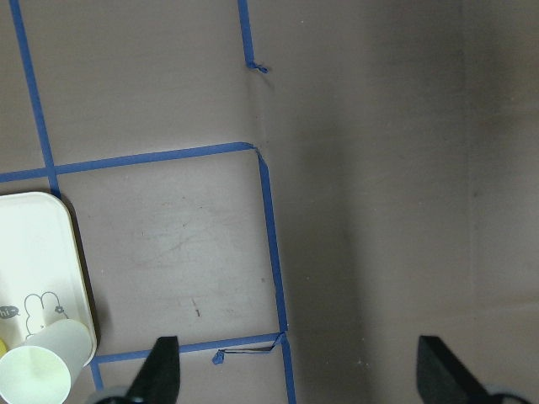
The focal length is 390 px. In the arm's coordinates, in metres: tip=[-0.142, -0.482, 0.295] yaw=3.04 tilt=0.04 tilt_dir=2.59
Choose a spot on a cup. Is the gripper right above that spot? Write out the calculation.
Cup: pixel (40, 370)
Going straight down, the gripper lands at: (275, 219)
Offset right in the picture ≈ -0.277 m
Offset up in the picture ≈ -0.166 m
Picture right, in the arm's axes = (cos(yaw), sin(yaw)) = (cos(3.04), sin(3.04)) = (-0.995, 0.101)
Picture up, in the arm's axes = (-sin(yaw), cos(yaw)) = (-0.101, -0.995)
Move = offset right × picture right + offset up × picture up = -0.277 × (-0.995, 0.101) + (-0.166) × (-0.101, -0.995) = (0.292, 0.137) m
New position = tip + move = (-0.142, -0.482) + (0.292, 0.137) = (0.150, -0.345) m
Distance to move = √(0.292² + 0.137²) = 0.323 m
Lined up (within 0.02 m)? 0.323 ≥ 0.02, so no
